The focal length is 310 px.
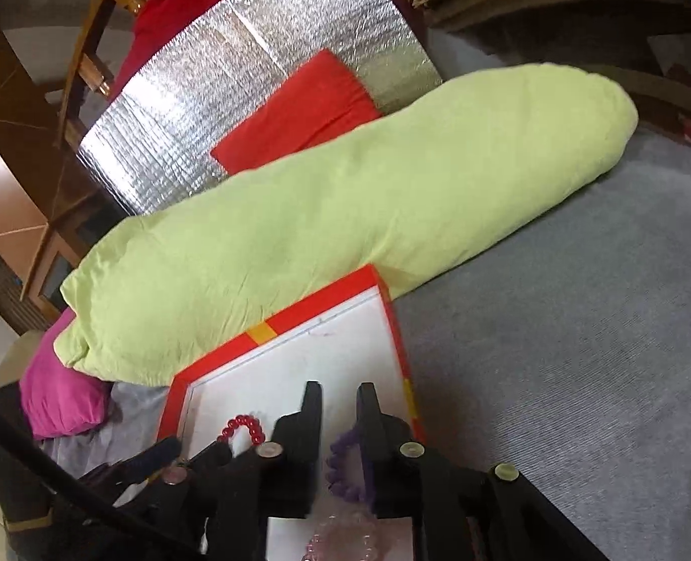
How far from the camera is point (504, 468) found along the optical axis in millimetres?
64

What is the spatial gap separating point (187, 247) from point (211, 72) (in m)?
0.650

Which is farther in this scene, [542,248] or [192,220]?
[192,220]

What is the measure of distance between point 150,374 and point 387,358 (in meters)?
0.313

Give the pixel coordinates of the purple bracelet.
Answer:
(340, 478)

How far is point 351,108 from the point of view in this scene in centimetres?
62.4

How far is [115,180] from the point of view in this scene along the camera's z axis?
0.751 meters

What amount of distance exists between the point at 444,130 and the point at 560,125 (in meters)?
0.099

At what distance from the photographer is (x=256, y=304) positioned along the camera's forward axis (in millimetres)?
279

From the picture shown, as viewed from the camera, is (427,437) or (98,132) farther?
(98,132)

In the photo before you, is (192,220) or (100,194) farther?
(100,194)

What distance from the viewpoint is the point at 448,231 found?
220 millimetres

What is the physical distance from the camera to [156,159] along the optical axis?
2.432ft

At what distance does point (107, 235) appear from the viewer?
1.391ft

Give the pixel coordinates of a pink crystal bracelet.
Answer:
(344, 553)

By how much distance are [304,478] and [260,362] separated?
0.223m

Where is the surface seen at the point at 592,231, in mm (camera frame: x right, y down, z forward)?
(191, -43, 181)

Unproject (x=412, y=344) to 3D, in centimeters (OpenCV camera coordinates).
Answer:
(4.7, 4.4, 20.9)

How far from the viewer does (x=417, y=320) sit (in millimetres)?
222
